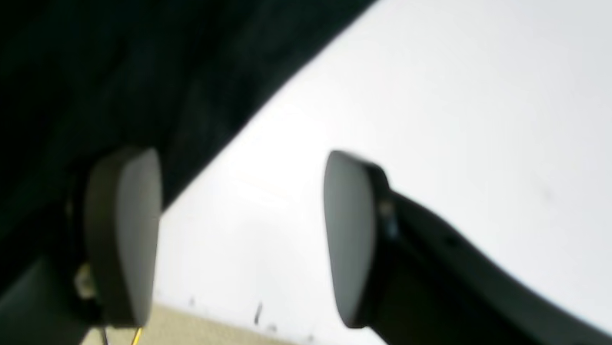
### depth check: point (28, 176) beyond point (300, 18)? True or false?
False

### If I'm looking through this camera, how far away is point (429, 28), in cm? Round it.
Around 18 cm

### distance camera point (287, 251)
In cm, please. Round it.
Around 16 cm

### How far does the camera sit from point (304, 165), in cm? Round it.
Around 17 cm

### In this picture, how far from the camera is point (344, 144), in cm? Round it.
Around 17 cm

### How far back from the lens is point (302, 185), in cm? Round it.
Around 16 cm

